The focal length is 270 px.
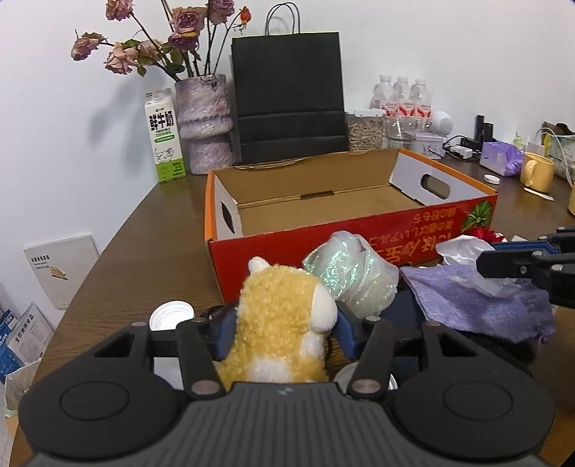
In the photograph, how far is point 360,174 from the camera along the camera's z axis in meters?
0.457

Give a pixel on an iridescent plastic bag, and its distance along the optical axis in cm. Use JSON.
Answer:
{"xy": [355, 280], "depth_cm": 17.2}

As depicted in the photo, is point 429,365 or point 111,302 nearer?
point 429,365

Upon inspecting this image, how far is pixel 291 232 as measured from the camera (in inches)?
8.27

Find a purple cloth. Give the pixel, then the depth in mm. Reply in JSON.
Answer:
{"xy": [473, 302], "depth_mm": 176}

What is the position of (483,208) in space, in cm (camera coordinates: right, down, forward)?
(22.6, -3.0, 25.8)

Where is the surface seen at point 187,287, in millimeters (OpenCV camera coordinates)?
(-104, 57, 271)

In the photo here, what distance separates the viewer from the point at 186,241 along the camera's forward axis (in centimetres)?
35.9

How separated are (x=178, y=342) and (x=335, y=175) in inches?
15.92

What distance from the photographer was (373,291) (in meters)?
0.171

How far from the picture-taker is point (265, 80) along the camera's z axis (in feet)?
1.835

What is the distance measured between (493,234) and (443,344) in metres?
0.229

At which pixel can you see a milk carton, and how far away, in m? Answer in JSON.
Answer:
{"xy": [164, 137], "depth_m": 0.595}

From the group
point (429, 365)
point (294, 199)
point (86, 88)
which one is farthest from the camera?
point (86, 88)

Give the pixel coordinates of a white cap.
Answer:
(172, 317)

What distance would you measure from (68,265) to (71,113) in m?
0.569

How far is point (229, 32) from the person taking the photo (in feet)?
1.851

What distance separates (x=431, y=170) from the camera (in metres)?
0.377

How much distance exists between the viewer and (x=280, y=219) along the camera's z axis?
0.390m

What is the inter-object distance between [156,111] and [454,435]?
0.713 meters

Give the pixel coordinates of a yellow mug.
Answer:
[537,173]

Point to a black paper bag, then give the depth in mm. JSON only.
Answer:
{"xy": [289, 100], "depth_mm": 586}

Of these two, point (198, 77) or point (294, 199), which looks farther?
point (198, 77)
